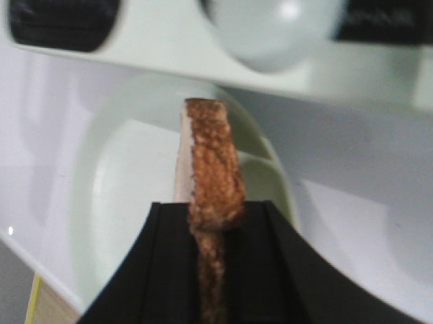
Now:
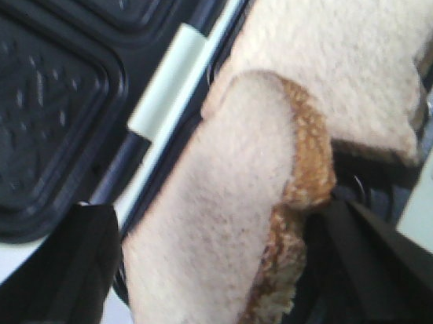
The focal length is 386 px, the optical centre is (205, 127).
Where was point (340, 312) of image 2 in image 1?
on the gripper
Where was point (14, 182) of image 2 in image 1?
out of view
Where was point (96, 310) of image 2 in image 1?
on the gripper
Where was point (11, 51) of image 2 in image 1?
out of view
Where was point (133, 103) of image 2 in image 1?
out of view
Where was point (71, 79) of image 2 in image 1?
out of view
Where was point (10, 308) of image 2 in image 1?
on the gripper
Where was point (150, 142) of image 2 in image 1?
out of view
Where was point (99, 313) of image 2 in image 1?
on the gripper
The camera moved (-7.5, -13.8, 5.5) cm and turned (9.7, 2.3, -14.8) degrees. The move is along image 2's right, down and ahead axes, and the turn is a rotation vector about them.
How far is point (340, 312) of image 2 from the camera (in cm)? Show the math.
Match in image 1: it moves with the camera, so can't triangulate
Depth by eye ≈ 8.8 cm
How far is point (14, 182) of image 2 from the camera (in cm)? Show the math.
Match in image 1: out of view, so can't triangulate
Depth by eye ≈ 20.5 cm
